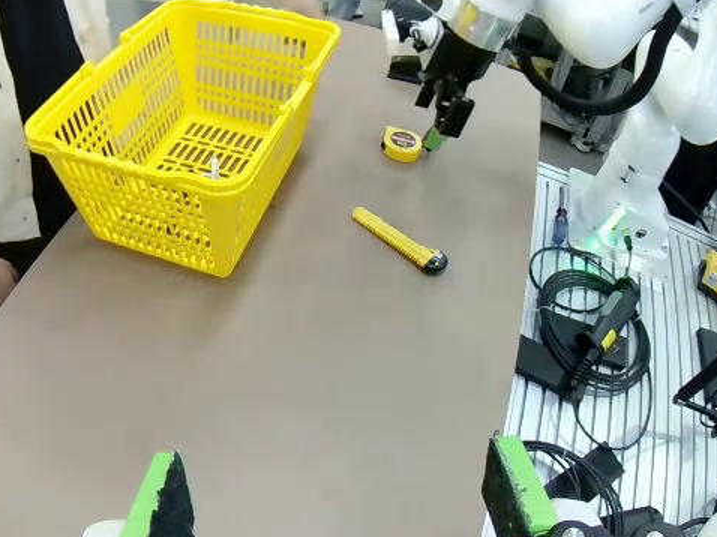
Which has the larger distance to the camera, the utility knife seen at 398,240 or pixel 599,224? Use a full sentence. Of the utility knife seen at 398,240 and pixel 599,224, the more remote from the camera is pixel 599,224.
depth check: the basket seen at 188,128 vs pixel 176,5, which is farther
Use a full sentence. Of the basket seen at 188,128 and pixel 176,5, the one farther from the camera is the basket seen at 188,128.
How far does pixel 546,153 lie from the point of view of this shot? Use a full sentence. The camera depth at pixel 546,153 is 235.9 cm.
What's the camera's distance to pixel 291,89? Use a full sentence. The camera sees pixel 291,89 at a depth of 73.8 cm.
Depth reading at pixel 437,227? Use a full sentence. The depth of pixel 437,227 is 73.6 cm.
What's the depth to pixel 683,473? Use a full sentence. Relative to the camera, pixel 683,473 sits at a depth of 70.9 cm.
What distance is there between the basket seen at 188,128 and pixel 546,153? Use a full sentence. The estimated distance from pixel 546,153 to the basket seen at 188,128 is 196.0 cm.
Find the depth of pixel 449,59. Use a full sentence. Seen from the camera, pixel 449,59 lies at a depth of 63.3 cm.
